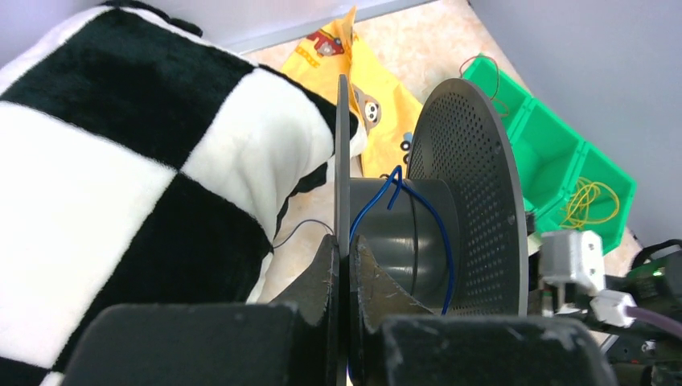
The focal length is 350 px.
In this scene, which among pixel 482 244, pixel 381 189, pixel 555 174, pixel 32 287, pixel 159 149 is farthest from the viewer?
pixel 555 174

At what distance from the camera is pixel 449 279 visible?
0.174 m

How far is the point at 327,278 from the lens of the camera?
91 millimetres

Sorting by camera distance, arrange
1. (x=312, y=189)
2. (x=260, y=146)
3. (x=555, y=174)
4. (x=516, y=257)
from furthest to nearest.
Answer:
(x=555, y=174) → (x=312, y=189) → (x=260, y=146) → (x=516, y=257)

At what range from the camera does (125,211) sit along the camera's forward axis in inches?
10.26

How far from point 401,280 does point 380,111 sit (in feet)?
1.398

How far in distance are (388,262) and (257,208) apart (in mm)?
192

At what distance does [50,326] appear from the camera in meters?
0.224

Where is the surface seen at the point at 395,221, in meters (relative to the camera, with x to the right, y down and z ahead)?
(0.026, 0.015, 0.184)

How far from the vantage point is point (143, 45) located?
1.084 feet

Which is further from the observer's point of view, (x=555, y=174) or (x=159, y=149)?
(x=555, y=174)

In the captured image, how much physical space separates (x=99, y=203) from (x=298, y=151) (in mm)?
179

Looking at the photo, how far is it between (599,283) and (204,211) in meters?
0.318

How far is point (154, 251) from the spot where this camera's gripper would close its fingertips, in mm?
188

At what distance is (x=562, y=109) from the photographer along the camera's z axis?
2.471 ft

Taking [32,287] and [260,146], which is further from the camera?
[260,146]

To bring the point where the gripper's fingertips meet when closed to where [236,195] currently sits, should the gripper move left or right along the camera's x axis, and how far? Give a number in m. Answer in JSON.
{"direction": "left", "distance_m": 0.099}

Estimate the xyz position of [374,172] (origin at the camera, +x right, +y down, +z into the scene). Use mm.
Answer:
(44, -32, 548)

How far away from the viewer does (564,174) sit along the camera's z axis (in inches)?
22.45

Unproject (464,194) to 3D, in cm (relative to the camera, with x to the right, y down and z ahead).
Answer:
(5.9, 0.1, 17.2)

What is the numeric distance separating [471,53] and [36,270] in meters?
0.746

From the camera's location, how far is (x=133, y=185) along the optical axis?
0.880 feet

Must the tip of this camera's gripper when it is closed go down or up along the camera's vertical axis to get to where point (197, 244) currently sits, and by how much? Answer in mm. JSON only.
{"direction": "down", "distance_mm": 23}

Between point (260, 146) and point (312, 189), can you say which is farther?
point (312, 189)

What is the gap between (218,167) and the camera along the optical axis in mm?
303

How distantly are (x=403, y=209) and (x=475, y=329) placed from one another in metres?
0.155

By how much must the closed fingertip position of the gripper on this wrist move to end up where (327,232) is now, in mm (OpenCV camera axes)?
(-27, 37, 355)
